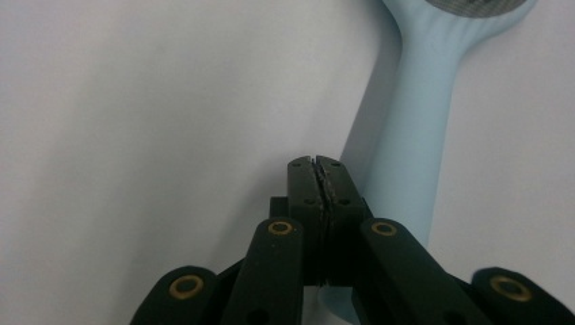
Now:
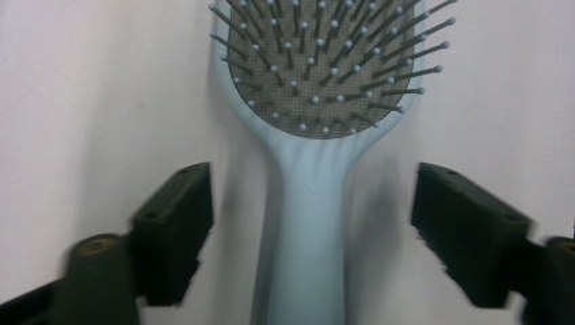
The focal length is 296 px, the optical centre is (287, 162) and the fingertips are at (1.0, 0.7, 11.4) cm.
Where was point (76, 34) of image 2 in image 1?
out of view
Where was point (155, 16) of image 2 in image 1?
out of view
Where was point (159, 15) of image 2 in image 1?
out of view
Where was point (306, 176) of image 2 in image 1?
[437, 42]
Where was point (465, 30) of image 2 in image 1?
out of view
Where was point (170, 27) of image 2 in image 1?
out of view
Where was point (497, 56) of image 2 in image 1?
out of view
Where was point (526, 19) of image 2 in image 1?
out of view
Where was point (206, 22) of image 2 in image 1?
out of view
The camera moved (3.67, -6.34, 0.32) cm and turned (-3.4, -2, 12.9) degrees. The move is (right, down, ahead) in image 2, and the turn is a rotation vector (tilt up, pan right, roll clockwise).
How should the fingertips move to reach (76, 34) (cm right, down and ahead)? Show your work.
In image 1: out of view, so can't triangulate
Estimated depth: about 11.9 cm
Right of the camera = (x - centre x) * depth / focal length = (76 - 287) * 11.9 / 296 = -8.5 cm
Down from the camera = (y - centre y) * depth / focal length = (34 - 162) * 11.9 / 296 = -5.1 cm
From the fingertips = (right, down, depth) - fingertips = (-8.5, -5.1, 11.9) - (1.0, 0.7, 11.4) = (-9.5, -5.8, 0.5) cm
Between the fingers? no
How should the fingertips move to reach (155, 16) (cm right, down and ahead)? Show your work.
In image 1: out of view, so can't triangulate
Estimated depth: about 11.9 cm
Right of the camera = (x - centre x) * depth / focal length = (155 - 287) * 11.9 / 296 = -5.3 cm
Down from the camera = (y - centre y) * depth / focal length = (16 - 162) * 11.9 / 296 = -5.9 cm
From the fingertips = (right, down, depth) - fingertips = (-5.3, -5.9, 11.9) - (1.0, 0.7, 11.4) = (-6.3, -6.6, 0.5) cm
Between the fingers? no
